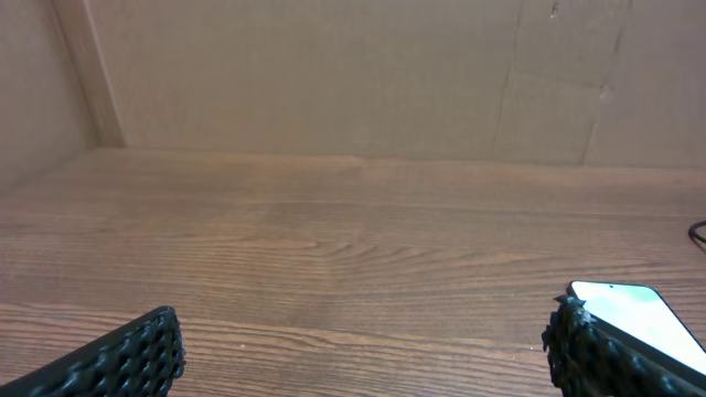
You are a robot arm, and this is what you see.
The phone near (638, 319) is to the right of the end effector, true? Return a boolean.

true

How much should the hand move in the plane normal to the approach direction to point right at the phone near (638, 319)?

23.8 cm to the right, 14.8 cm down

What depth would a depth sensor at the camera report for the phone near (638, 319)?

around 29.6 cm

